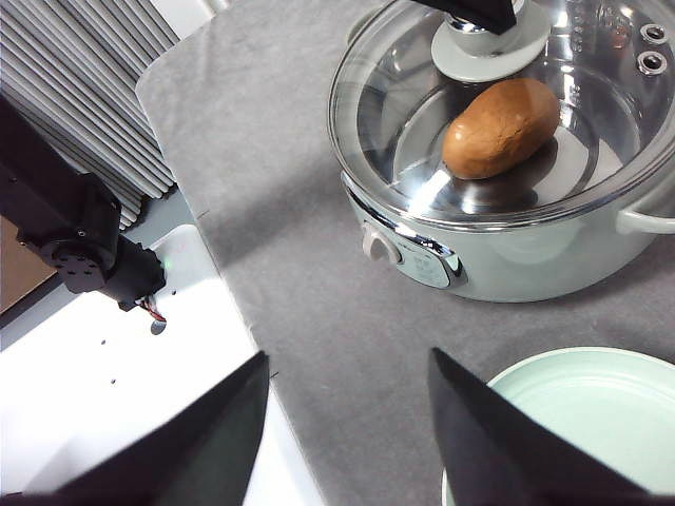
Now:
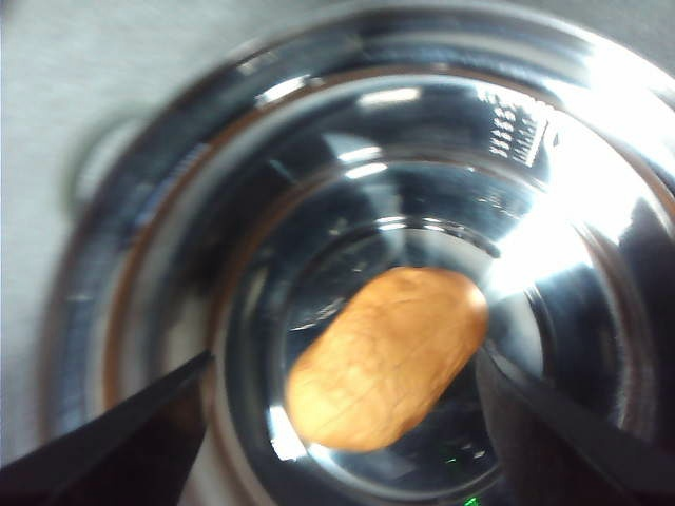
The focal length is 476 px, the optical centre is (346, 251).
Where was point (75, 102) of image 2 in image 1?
[319, 61]
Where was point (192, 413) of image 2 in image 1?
on the gripper
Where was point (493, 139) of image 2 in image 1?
[573, 35]
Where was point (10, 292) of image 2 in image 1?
[260, 153]
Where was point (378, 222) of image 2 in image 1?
hidden
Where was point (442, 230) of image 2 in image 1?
hidden
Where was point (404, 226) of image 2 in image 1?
hidden
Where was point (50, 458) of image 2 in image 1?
on the gripper
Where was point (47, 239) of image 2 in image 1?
[289, 128]
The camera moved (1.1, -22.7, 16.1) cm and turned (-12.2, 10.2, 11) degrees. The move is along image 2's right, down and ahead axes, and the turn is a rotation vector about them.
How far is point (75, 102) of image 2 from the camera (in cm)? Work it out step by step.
Same point in image 1: (319, 61)
Lens distortion: small
Corrected for the turn = (319, 61) rotated by (12.2, -10.2, -11) degrees = (171, -60)
Disparity in y = -60 - 102 = -162 px
Pixels from centre = -60 - 251 = -311 px
Depth = (focal length · move down - pixels from centre · move ahead) / disparity = (476 · (-22.7) - (-311) · 16.1) / (-162) = (-10805.2 - (-5007.1)) / (-162) = -5798.1 / (-162) = 35.8 cm
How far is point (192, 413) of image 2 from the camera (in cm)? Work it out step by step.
Same point in image 1: it moves with the camera, so can't triangulate
Depth by eye ≈ 10.8 cm
